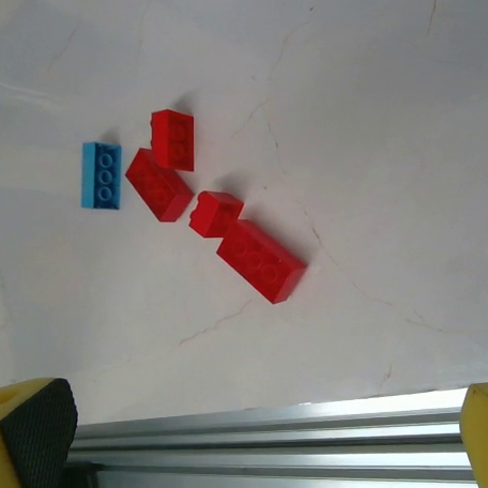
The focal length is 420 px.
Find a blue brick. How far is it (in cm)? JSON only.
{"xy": [103, 177], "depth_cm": 41.1}
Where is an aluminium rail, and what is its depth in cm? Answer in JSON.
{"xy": [274, 470], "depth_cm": 33.7}
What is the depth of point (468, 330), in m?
0.250
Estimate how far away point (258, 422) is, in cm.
34.2
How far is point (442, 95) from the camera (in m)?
0.252
